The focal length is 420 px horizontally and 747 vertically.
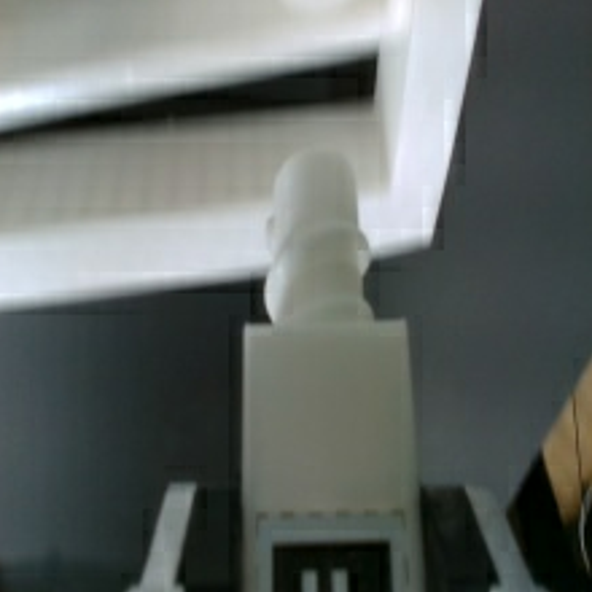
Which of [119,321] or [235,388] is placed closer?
[119,321]

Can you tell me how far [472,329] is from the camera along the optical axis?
0.829 feet

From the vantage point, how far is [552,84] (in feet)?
0.578

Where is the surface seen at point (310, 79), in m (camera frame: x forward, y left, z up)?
(0.165, -0.006, 0.048)

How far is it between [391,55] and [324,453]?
3.98 inches

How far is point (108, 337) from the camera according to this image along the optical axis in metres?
0.225

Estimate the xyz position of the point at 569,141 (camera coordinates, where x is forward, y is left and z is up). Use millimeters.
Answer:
(192, -123, 39)

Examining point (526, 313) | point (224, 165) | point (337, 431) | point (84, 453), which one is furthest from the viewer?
point (84, 453)

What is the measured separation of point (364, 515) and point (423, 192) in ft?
0.332

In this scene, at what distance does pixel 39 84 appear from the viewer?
12.4 centimetres

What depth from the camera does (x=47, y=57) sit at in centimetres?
12.7

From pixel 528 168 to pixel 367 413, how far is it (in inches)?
6.29

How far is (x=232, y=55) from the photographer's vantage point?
0.124 meters

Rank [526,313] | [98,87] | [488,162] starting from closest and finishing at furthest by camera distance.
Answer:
[98,87] → [488,162] → [526,313]

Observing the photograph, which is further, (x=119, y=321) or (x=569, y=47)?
(x=119, y=321)

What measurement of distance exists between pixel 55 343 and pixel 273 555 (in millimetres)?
193

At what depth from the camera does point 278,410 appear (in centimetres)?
7.6

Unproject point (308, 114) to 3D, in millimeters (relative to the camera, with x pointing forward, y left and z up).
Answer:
(169, -5, 41)

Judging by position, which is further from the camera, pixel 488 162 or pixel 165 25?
pixel 488 162

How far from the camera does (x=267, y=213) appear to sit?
156 millimetres

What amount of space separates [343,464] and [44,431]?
24.6 centimetres

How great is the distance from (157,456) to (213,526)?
0.746 feet

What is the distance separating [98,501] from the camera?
0.307 metres
